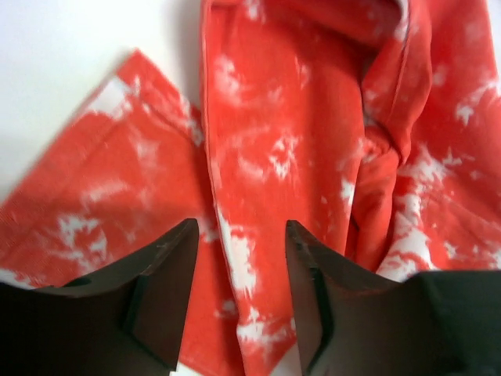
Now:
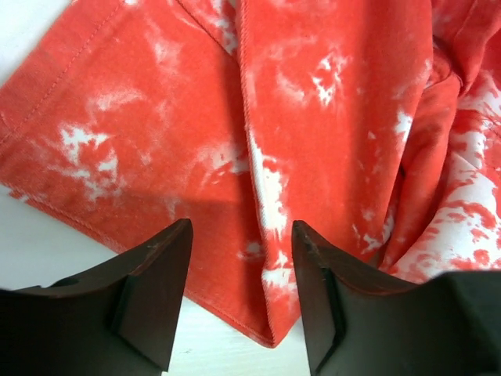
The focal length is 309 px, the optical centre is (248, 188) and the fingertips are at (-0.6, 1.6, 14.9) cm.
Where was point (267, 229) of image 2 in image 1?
[238, 290]
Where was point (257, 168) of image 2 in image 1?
[225, 237]
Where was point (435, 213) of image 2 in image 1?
[381, 262]
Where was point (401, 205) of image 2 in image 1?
[357, 257]
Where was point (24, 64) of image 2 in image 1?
[32, 173]
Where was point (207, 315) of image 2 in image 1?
[190, 372]
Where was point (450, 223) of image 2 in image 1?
[389, 270]
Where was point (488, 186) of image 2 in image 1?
[422, 238]
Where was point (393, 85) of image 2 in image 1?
[336, 159]
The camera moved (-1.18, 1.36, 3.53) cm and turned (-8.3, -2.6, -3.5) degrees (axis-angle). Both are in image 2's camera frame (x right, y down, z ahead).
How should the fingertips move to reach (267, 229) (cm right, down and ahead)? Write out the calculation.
Same point in image 1: (238, 290)
Lens distortion: small, but the shift is too small to rely on once the turn is undone
Depth by eye ~ 19.0 cm
Right of the camera = (x - centre x) * depth / focal length = (267 - 248) * 19.0 / 309 = 1.2 cm
Down from the camera = (y - centre y) * depth / focal length = (229 - 188) * 19.0 / 309 = 2.5 cm
From the fingertips = (right, down, depth) - fingertips = (1.2, 2.5, 19.0) - (-0.6, 1.6, 14.9) = (1.8, 0.9, 4.1) cm
Between the fingers? no
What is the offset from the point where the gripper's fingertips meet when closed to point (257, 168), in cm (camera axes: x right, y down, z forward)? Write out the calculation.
Same point in image 1: (225, 237)
Lens distortion: small
With the camera's turn undone = (225, 237) rotated by (8.3, 2.6, 3.5) degrees = (238, 191)
Disparity in y = 191 - 168 = 23 px
Pixels from centre = 191 - 188 = 3 px
Depth = (focal length * move down - pixels from centre * move ahead) / disparity = (309 * 1.36 - 3 * 3.53) / 23 = (420.24 - 10.59) / 23 = 409.65 / 23 = 17.8 cm
Right of the camera = (x - centre x) * depth / focal length = (257 - 248) * 17.8 / 309 = 0.5 cm
Down from the camera = (y - centre y) * depth / focal length = (168 - 188) * 17.8 / 309 = -1.2 cm
From the fingertips = (right, down, depth) - fingertips = (0.5, -1.2, 17.8) - (-0.6, 1.6, 14.9) = (1.1, -2.8, 2.9) cm
Between the fingers? no
